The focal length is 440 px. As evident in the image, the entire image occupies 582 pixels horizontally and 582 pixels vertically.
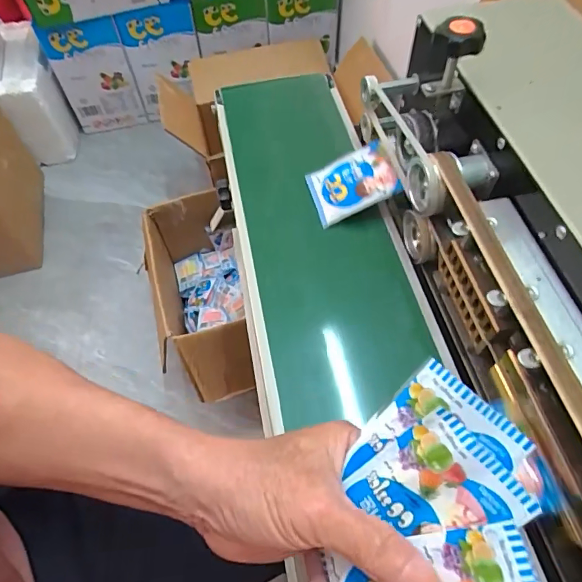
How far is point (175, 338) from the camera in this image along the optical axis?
830mm

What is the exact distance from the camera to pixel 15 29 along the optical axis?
4.719ft

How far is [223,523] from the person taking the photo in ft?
0.725

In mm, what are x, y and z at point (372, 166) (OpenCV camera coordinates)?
(79, -121, 429)

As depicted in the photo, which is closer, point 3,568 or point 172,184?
point 3,568

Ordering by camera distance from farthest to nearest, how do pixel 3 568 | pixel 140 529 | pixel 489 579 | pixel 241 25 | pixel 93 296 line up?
1. pixel 241 25
2. pixel 93 296
3. pixel 140 529
4. pixel 3 568
5. pixel 489 579

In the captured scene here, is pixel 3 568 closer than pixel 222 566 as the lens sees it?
Yes

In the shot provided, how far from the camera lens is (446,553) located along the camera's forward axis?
203mm

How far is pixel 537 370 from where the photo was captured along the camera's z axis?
0.912ft

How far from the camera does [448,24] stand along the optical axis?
331 millimetres

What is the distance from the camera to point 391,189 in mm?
410

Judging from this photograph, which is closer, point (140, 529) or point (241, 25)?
point (140, 529)

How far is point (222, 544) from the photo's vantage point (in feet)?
0.789

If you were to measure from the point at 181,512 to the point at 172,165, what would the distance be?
4.589 feet

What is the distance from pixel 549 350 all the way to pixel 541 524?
0.128 metres

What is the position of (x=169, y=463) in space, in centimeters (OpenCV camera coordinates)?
(-6.7, 9.4, 24.0)

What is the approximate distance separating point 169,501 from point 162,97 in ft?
3.717

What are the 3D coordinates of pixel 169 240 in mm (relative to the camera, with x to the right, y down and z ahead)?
(-301, -124, 1082)

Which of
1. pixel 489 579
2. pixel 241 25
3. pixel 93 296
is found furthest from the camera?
pixel 241 25

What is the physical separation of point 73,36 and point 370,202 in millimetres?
1302

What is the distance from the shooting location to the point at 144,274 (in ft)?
4.002

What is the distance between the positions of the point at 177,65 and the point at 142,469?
1510 mm
